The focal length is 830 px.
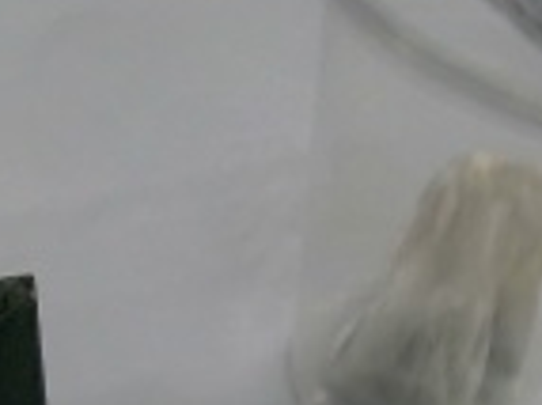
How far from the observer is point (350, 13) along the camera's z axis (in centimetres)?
9.5

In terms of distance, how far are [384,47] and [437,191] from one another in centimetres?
2.0

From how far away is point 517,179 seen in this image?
3.70 inches

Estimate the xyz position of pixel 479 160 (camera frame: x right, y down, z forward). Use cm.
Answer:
(2.4, -0.5, 9.4)

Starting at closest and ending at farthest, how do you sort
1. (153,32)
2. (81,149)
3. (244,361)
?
(244,361)
(81,149)
(153,32)

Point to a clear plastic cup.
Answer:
[509, 228]

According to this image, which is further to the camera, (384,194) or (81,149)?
(81,149)

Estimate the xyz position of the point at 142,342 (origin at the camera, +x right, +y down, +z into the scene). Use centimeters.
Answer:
(-2.7, 3.0, 17.3)

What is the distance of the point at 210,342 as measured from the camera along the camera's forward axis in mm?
175

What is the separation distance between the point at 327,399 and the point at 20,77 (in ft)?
0.423

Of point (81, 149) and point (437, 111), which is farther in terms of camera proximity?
point (81, 149)

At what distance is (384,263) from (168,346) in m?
0.073

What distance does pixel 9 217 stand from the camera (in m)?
0.193

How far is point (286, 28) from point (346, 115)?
0.162m

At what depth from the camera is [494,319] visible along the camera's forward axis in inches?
4.57

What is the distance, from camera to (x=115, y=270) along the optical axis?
186 mm

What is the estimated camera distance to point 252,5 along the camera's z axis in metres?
0.270

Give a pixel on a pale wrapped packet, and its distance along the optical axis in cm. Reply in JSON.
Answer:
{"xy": [449, 293], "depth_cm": 11.2}

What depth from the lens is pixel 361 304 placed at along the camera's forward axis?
0.125m
